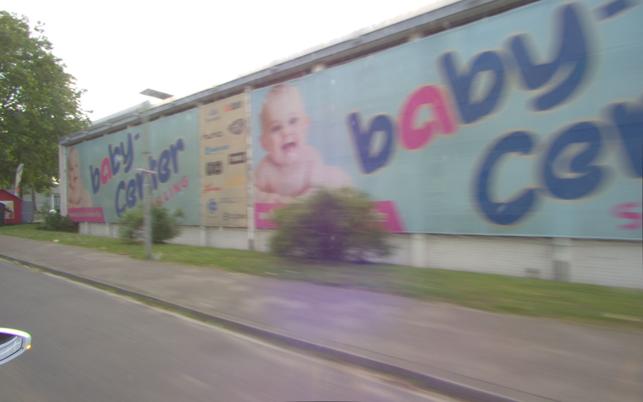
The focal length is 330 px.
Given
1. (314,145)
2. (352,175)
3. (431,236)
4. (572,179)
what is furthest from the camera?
(314,145)

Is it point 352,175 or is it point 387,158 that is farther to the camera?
point 352,175

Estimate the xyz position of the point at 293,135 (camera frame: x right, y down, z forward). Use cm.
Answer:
(-115, -281, 1349)

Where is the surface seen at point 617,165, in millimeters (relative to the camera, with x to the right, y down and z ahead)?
(6951, -935, 7742)

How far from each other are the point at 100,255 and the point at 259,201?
626 centimetres

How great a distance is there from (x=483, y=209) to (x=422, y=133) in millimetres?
2885

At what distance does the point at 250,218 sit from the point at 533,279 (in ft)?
35.7

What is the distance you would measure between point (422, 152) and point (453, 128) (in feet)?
3.66

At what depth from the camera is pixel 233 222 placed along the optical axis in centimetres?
1573

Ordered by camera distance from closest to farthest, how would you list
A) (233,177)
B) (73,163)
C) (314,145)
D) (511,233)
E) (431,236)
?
(511,233) → (431,236) → (314,145) → (233,177) → (73,163)

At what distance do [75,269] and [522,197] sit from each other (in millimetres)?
11698

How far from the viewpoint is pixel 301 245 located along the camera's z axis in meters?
8.85

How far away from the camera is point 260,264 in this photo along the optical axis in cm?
780

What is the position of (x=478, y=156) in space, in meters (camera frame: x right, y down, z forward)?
(4.49, -1.39, 9.44)

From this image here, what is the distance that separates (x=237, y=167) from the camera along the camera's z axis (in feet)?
50.7

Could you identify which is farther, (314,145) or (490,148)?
(314,145)

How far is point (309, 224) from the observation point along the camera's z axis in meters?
7.97

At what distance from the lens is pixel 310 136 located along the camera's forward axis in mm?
12987

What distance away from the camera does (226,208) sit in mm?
15918

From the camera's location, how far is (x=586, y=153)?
807cm

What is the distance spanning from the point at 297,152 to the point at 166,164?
977cm

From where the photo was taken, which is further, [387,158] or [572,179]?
[387,158]

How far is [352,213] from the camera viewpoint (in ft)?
24.6
